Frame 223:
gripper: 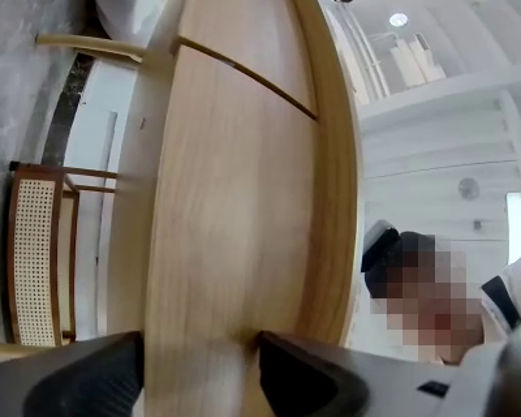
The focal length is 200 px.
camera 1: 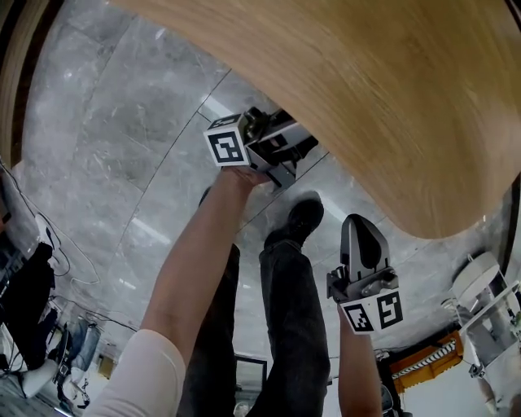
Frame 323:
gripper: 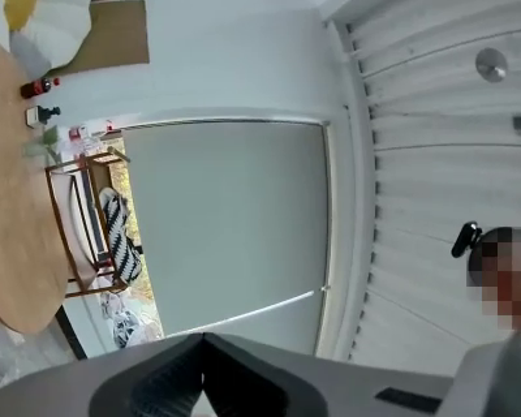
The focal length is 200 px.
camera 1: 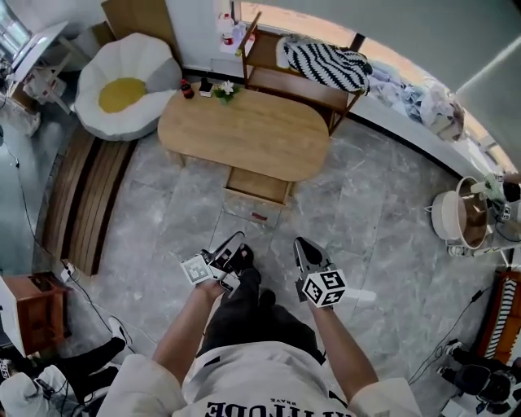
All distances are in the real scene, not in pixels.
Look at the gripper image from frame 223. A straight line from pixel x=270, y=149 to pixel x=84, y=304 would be 958 millimetres long.
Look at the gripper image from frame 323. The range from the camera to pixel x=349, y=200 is 1927 millimetres.
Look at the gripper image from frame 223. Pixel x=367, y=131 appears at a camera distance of 2573 millimetres.
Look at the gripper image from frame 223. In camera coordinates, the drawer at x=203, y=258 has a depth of 73 millimetres.
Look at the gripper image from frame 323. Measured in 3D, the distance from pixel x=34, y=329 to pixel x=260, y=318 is 1820 millimetres.
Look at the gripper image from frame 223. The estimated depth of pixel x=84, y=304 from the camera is 546 millimetres.
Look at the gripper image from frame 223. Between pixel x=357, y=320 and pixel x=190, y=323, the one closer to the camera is pixel x=190, y=323.
